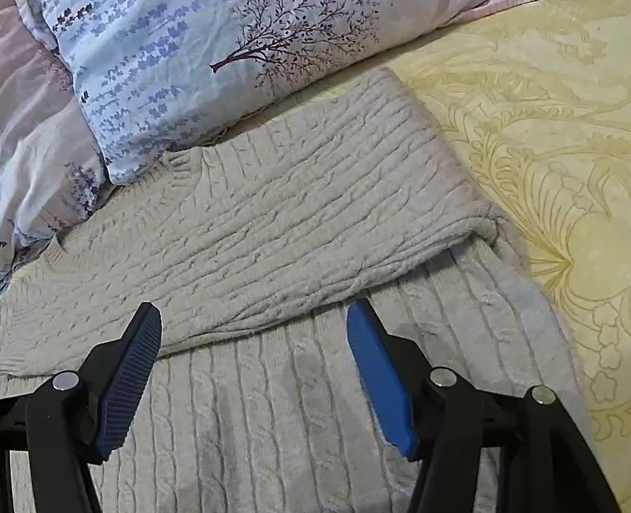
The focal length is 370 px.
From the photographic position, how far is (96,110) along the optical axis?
0.862 ft

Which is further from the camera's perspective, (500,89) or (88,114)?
(88,114)

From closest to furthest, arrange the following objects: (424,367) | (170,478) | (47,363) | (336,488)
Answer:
(424,367) < (336,488) < (170,478) < (47,363)

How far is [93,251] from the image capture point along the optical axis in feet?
0.941

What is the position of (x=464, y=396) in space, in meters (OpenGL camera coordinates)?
(0.035, -0.033, -0.075)

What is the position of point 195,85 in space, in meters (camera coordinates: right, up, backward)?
(-0.091, 0.133, -0.250)

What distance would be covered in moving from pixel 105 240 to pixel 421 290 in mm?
271

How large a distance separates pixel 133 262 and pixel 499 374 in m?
0.245

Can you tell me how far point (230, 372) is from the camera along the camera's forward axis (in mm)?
165

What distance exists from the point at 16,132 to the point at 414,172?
0.380 meters

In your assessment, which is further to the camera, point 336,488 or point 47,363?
point 47,363

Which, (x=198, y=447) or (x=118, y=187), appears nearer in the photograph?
(x=198, y=447)

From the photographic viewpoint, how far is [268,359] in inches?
6.39

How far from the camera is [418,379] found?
0.275 ft

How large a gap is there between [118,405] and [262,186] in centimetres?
17.8

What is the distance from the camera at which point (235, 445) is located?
0.142 m

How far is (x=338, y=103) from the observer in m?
0.231

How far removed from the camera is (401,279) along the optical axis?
157 mm

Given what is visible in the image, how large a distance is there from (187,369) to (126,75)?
0.236 meters

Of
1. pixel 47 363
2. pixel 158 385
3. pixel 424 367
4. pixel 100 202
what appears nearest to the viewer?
pixel 424 367

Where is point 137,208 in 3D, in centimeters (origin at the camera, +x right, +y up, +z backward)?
(-15.6, 4.0, -29.0)

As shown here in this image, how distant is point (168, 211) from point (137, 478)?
0.634ft

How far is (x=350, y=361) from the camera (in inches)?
5.76
